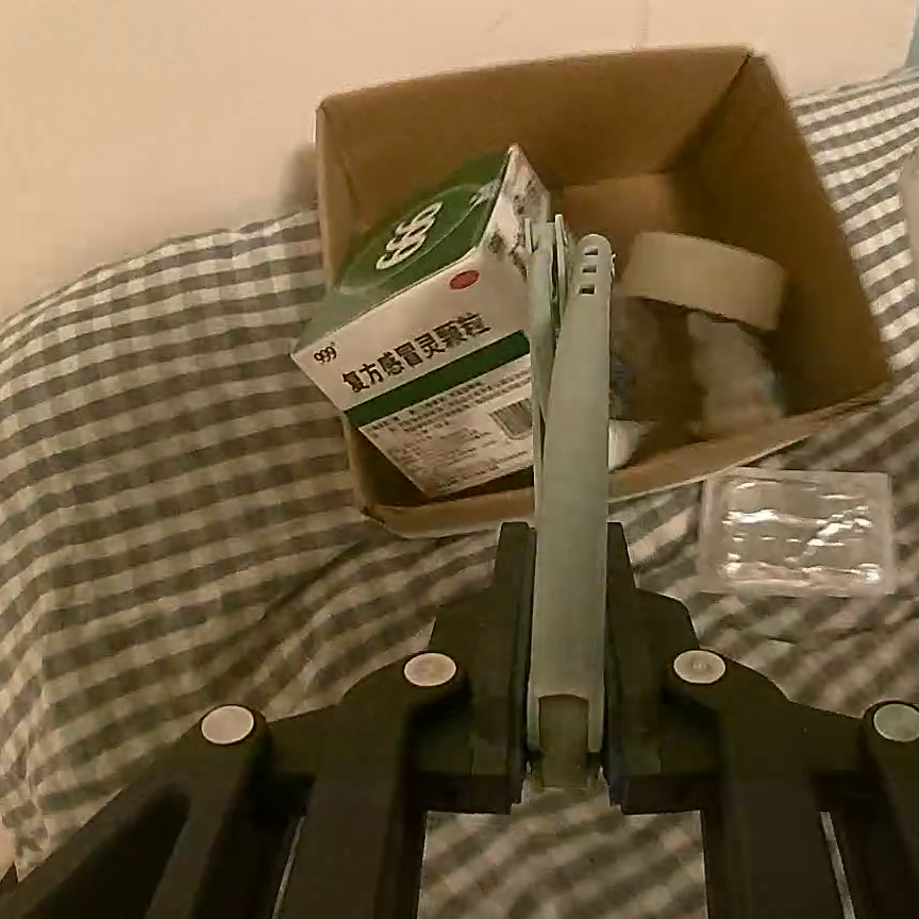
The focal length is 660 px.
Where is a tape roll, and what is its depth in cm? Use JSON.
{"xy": [701, 276], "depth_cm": 27.8}
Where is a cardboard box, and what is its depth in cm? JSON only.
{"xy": [689, 140], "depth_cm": 35.6}
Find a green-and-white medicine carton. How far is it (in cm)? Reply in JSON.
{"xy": [418, 343], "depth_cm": 18.9}
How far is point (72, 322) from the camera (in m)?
0.263
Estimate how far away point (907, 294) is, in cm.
37.2
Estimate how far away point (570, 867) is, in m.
0.193
